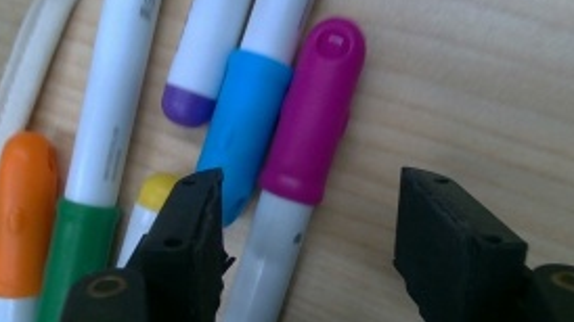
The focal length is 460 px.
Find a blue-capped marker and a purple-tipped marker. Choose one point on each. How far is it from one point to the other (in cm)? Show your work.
Blue-capped marker: pixel (248, 118), depth ≈ 11.6 cm
Purple-tipped marker: pixel (210, 24), depth ≈ 11.9 cm
Difference across the image ≈ 2.7 cm
Depth difference = 11.9 - 11.6 = 0.3 cm
Distance = √(difference across the image² + depth difference²) = √(2.7² + 0.3²) = 2.7 cm
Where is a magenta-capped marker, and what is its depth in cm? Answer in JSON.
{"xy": [290, 203], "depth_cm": 11.6}
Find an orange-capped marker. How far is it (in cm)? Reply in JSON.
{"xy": [21, 212], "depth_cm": 12.9}
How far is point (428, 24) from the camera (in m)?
0.122
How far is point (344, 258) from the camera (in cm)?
12.9
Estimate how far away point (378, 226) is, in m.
0.127
